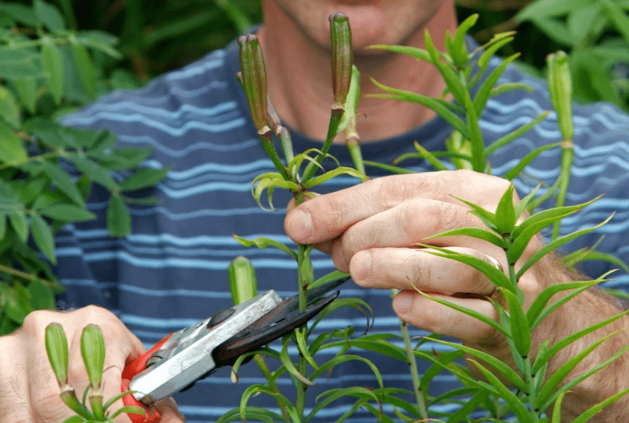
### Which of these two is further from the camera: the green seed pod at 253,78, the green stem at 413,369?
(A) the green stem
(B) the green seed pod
A

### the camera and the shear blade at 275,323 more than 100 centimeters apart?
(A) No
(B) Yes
A

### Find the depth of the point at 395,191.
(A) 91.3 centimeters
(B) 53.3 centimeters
B

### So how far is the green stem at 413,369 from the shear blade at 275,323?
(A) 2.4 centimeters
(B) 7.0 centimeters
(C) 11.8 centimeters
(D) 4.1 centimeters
B

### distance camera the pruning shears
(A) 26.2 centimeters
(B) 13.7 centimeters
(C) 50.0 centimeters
C

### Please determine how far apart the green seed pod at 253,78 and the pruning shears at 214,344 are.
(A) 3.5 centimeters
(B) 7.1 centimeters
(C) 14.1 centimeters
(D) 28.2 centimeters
C

